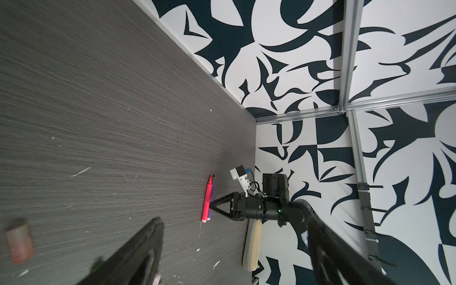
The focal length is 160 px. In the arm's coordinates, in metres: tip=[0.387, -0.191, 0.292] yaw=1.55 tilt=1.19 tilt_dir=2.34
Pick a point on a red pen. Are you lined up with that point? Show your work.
Red pen: pixel (209, 183)
Spot straight below the gripper: (62, 201)
Error right in the picture ≈ 0.315 m
Error up in the picture ≈ 0.018 m
Picture right, in the arm's axes = (cos(yaw), sin(yaw)) = (cos(1.55), sin(1.55)) = (0.021, 1.000)
Picture up, in the arm's axes = (-sin(yaw), cos(yaw)) = (-1.000, 0.021)
Move = error right × picture right + error up × picture up = 0.315 × (0.021, 1.000) + 0.018 × (-1.000, 0.021) = (-0.011, 0.315) m
Goal = tip + move = (0.387, -0.191) + (-0.011, 0.315) = (0.376, 0.124) m
Length of the move = √((-0.011)² + 0.315²) = 0.315 m
Lined up (within 0.02 m)? 0.315 ≥ 0.02, so no
